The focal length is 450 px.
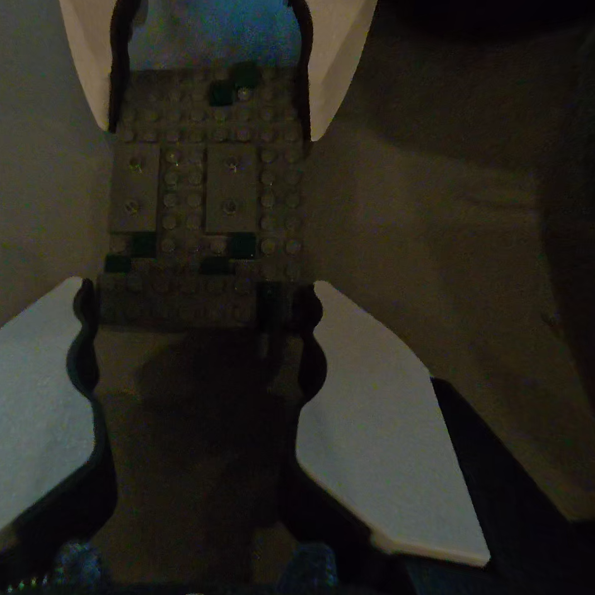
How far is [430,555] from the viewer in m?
0.064

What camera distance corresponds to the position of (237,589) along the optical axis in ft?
0.167

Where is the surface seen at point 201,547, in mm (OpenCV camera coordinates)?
(-32, 79, 135)

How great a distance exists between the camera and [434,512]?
70 millimetres

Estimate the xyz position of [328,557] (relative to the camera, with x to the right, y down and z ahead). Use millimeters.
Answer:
(3, 34, 60)

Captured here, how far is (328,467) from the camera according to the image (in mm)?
73

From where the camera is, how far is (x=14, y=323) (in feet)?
0.297

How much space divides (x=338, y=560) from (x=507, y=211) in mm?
163

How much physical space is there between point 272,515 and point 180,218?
101mm

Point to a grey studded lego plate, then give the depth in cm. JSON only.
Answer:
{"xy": [191, 184], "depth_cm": 14.8}

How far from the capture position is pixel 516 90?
22.0 cm

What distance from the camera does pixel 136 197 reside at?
0.141 m

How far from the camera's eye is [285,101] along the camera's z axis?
0.161m
